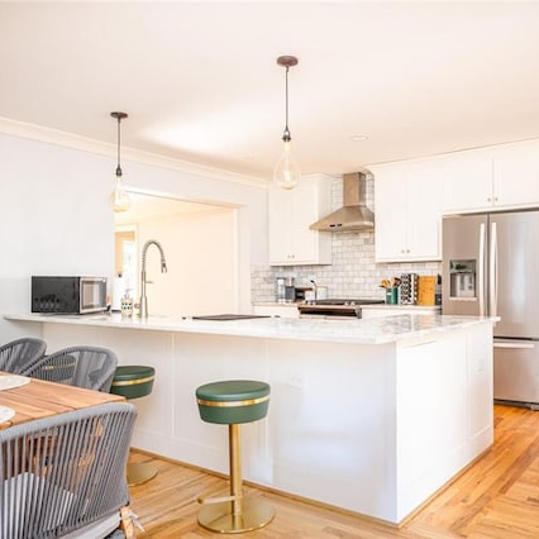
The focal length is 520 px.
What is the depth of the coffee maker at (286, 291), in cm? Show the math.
Opposite edges: (285, 276), (285, 303)
Actual span ≈ 32.6 cm
Span in pixels = 303 - 276 = 27 px
Distance from the camera = focal length × actual span / span in pixels = 520 × 32.6 / 27 = 627.9 cm
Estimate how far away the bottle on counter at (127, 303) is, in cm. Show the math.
Opposite edges: (127, 288), (127, 317)
Actual span ≈ 21.0 cm
Span in pixels = 317 - 288 = 29 px
Distance from the camera = focal length × actual span / span in pixels = 520 × 21.0 / 29 = 376.6 cm
